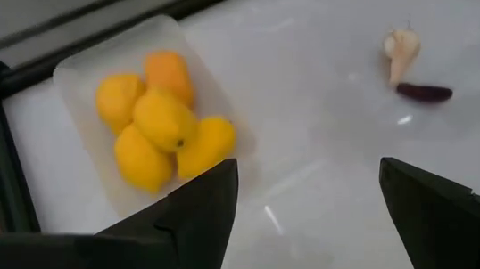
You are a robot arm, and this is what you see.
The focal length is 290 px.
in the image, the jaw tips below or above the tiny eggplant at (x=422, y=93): below
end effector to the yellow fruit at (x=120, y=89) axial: 18.6 centimetres
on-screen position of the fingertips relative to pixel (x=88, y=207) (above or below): above
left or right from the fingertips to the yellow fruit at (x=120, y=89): left
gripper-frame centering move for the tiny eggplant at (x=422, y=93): 15.3 centimetres to the right, 2.5 centimetres down
